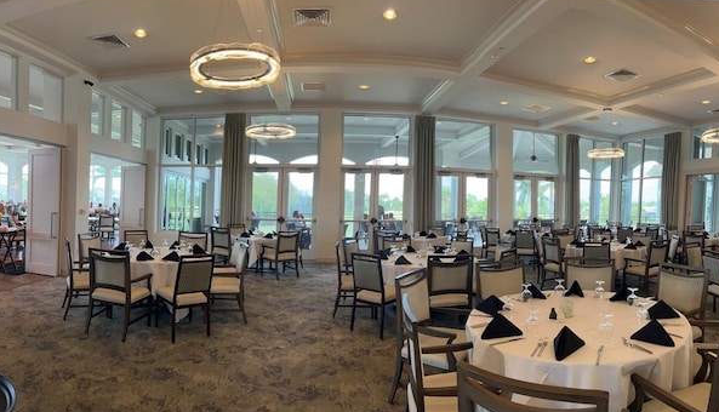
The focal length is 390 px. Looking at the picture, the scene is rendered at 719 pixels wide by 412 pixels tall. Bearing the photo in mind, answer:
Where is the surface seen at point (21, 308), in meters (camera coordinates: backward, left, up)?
(-5.23, 4.54, -1.38)

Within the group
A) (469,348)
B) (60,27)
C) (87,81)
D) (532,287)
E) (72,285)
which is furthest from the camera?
(87,81)

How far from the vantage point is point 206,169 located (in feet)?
34.5

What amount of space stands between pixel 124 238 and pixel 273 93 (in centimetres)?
398

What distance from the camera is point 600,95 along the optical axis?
8492 millimetres

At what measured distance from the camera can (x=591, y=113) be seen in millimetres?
9276

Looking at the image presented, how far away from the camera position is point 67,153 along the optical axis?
7.35 meters

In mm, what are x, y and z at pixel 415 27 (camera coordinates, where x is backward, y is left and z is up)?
(-5477, -788, 2521)

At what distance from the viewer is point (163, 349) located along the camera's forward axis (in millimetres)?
3973

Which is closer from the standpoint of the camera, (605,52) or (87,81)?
(605,52)

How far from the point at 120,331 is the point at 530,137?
11.5 m

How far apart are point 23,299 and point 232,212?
15.2 feet

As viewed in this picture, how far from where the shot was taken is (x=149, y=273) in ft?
15.4

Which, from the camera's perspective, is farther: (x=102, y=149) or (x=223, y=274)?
(x=102, y=149)

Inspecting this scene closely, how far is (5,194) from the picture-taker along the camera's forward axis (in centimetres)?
1791

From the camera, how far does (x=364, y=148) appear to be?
10.3m

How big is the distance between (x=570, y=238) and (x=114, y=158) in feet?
33.3

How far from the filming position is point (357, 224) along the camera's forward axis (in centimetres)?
1021

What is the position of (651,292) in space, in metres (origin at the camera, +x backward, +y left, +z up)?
(-6.71, -5.12, -1.52)

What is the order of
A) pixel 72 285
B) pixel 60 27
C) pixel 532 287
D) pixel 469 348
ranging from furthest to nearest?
pixel 60 27, pixel 72 285, pixel 532 287, pixel 469 348

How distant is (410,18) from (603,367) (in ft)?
15.4

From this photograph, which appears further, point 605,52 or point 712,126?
point 712,126

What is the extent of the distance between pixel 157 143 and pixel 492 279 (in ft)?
31.7
